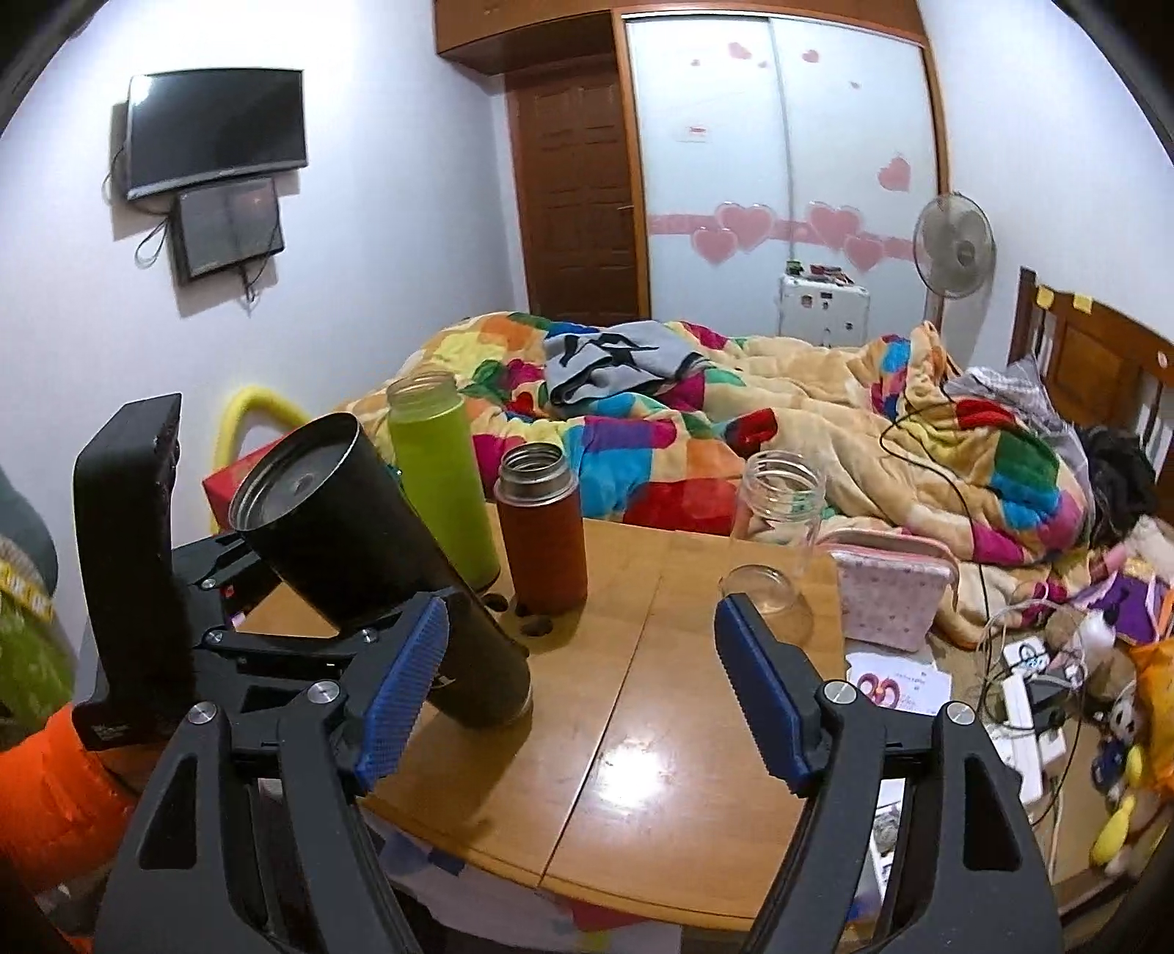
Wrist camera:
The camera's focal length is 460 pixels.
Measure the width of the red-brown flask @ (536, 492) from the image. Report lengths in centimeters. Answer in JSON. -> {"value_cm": 5.8}
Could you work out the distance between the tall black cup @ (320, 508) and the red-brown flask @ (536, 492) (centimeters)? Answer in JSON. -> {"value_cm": 17.9}
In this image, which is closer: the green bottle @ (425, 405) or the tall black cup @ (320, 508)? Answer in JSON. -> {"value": "tall black cup"}
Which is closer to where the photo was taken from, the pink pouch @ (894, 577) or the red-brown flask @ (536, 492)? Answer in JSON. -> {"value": "red-brown flask"}
